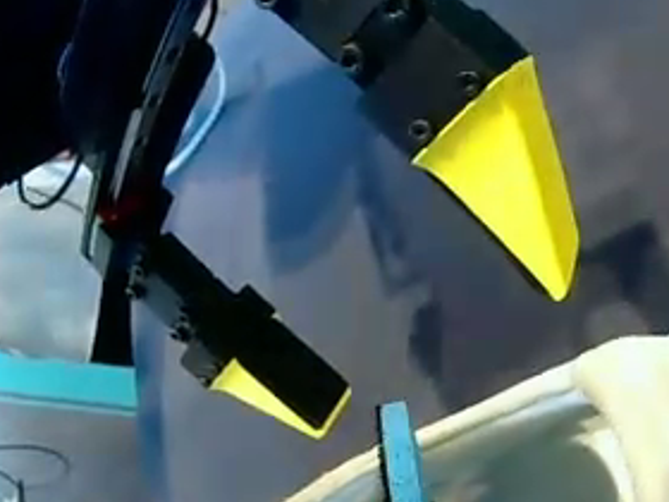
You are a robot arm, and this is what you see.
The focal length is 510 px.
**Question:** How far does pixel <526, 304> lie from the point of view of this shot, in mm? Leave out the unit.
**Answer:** 213

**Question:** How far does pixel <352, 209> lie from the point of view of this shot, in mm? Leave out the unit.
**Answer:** 329

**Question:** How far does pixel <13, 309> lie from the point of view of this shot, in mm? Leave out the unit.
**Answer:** 730

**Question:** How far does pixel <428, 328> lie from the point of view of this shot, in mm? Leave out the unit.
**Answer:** 252

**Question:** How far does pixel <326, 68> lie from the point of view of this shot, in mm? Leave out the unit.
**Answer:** 420

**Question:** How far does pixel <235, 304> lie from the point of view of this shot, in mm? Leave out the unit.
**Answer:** 150

